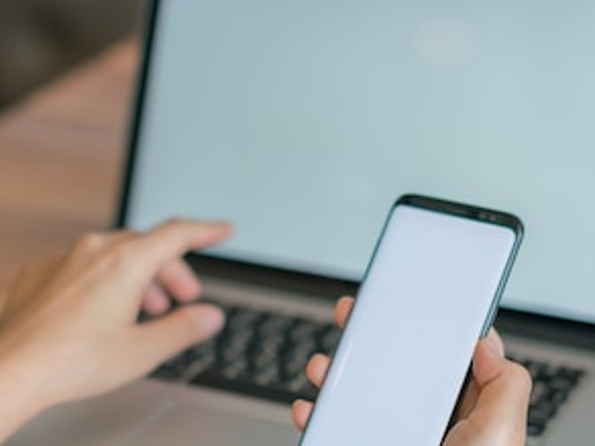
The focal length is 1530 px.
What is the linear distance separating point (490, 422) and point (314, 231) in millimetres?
361

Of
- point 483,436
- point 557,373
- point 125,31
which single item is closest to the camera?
point 483,436

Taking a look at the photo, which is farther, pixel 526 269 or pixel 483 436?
pixel 526 269

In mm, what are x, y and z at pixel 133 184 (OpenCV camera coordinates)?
(-117, -28, 1095)

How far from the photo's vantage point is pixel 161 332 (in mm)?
929

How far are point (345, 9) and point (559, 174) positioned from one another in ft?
0.61

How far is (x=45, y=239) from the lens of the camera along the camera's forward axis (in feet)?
3.81

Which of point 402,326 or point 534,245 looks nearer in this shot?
point 402,326

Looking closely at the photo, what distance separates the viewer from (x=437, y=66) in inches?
40.3

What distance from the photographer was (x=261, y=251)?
3.46 feet

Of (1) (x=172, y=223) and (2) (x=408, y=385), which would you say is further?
(1) (x=172, y=223)

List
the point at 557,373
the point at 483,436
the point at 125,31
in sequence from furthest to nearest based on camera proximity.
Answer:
the point at 125,31 > the point at 557,373 > the point at 483,436

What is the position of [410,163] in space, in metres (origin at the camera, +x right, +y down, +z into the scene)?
(0.08, -0.04, 1.02)

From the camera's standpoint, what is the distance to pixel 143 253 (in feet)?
3.08

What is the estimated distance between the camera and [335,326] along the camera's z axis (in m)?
0.98

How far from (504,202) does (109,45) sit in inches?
51.1

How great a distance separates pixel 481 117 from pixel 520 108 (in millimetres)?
27

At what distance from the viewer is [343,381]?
29.9 inches

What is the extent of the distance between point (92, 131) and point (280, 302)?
40cm

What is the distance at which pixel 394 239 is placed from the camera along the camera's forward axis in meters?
0.80

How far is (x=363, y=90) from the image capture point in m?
1.04

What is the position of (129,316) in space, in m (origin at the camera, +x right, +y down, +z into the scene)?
(-0.10, 0.06, 0.92)

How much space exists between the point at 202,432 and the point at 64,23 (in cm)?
143
